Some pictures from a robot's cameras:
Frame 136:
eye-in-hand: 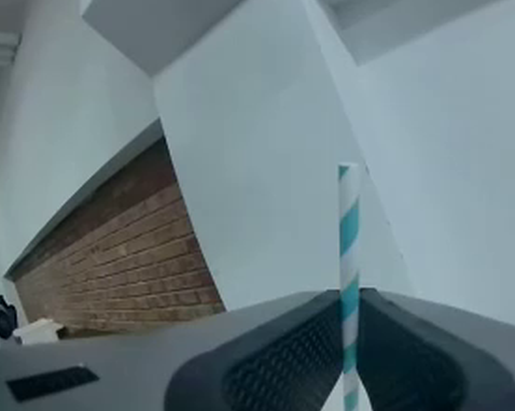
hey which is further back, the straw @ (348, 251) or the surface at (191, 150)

The surface at (191, 150).

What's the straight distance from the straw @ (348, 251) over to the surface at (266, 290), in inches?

18.2 inches.

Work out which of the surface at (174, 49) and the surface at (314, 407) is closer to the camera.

The surface at (314, 407).

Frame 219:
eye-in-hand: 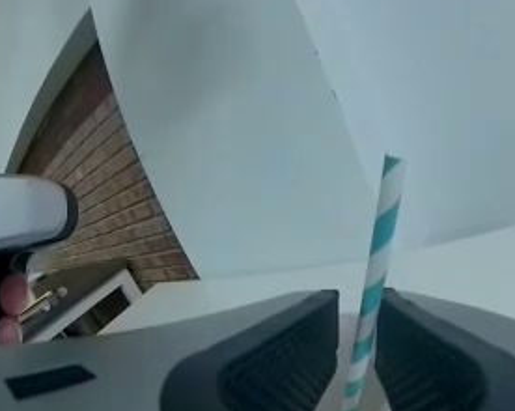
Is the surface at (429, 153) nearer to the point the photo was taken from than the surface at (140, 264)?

Yes.

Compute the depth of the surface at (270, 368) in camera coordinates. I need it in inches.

3.0 inches.

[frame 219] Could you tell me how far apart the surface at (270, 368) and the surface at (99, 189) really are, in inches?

47.3 inches.

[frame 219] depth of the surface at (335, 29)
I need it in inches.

13.6 inches.

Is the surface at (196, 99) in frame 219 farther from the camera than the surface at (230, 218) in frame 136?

No.

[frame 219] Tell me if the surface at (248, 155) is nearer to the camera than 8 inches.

No.

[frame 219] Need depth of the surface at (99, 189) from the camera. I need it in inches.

43.6 inches.

